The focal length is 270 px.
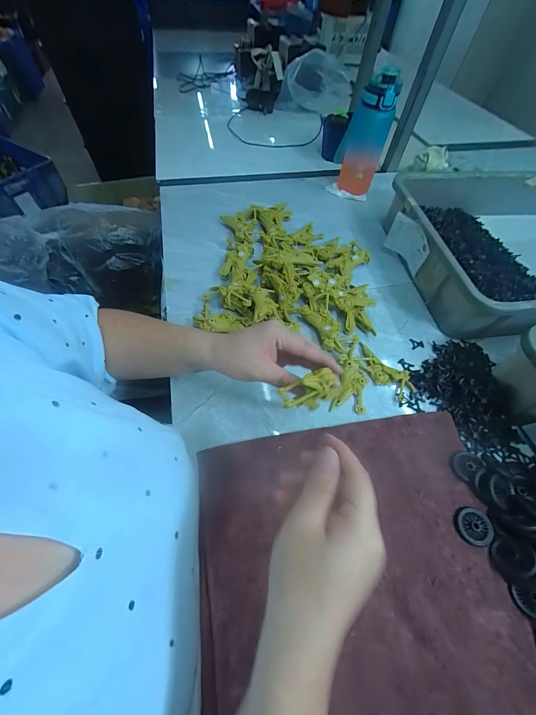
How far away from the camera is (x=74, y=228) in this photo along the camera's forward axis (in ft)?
2.244

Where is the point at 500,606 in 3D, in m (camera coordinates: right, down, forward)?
(0.237, 0.253, 0.279)

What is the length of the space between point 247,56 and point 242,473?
1609 millimetres

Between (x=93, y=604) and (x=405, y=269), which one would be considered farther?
(x=405, y=269)

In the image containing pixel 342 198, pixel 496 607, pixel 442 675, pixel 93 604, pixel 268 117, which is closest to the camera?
pixel 93 604

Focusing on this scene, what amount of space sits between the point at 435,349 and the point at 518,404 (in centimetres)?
12.6

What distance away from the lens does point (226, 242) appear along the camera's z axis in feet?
1.815

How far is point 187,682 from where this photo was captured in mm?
201

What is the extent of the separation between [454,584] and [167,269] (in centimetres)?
60.6

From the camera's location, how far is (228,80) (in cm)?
119.2

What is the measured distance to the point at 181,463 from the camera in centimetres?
27.1

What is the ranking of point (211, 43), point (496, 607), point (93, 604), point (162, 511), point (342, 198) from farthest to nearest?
point (211, 43), point (342, 198), point (496, 607), point (162, 511), point (93, 604)

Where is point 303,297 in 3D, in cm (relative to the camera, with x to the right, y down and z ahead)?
(6.2, -10.3, 47.2)

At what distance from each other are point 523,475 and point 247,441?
346mm

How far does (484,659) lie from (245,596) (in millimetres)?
231

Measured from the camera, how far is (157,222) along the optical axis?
726 mm

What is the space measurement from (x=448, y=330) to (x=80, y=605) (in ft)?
1.765

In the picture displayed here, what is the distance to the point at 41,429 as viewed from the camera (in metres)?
0.181

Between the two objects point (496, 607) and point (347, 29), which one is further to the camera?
point (347, 29)

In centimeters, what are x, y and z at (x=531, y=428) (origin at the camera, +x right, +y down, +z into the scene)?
(34.6, 9.2, 36.0)

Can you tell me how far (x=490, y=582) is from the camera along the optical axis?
0.946 feet

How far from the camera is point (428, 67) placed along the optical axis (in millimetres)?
573

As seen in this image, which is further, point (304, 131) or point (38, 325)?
point (304, 131)
